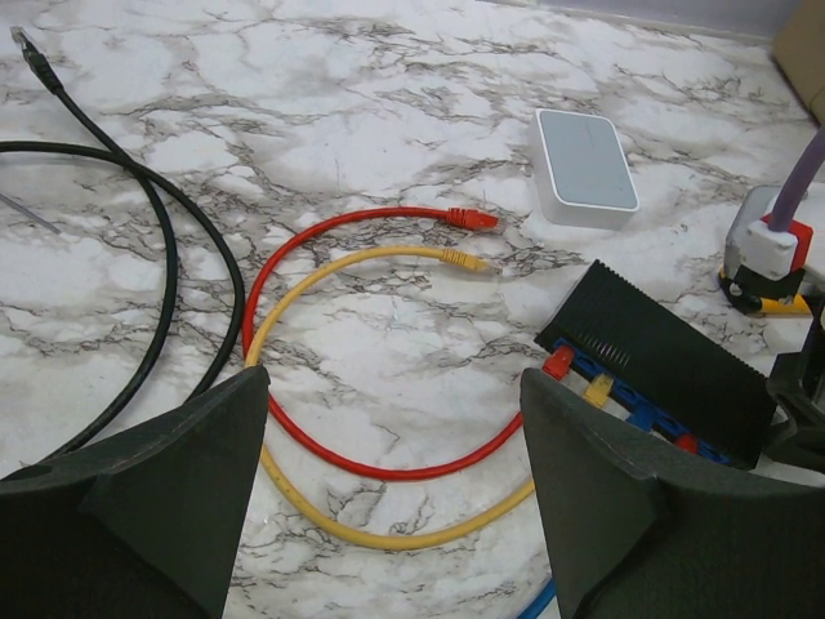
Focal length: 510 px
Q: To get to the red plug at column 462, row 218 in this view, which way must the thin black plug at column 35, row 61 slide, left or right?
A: right
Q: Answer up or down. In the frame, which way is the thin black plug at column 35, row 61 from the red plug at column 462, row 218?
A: up
